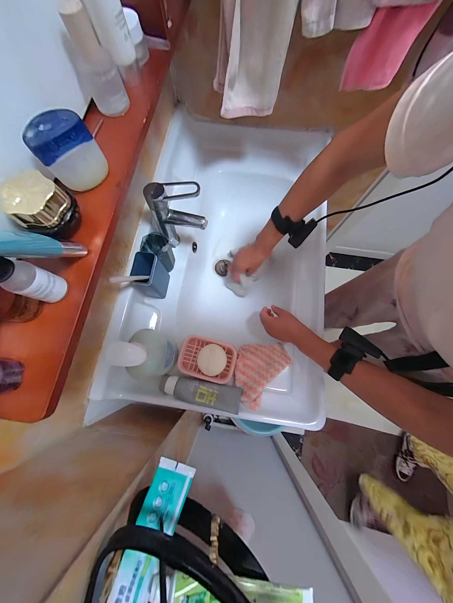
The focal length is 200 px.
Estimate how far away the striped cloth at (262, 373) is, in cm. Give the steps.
Edges: (255, 344), (255, 410)
Real size ~ 15.2 cm
Size in the image = 410 - 344 = 66 px
Depth = focal length * real size / size in the image = 200 * 15.2 / 66 = 46.1 cm
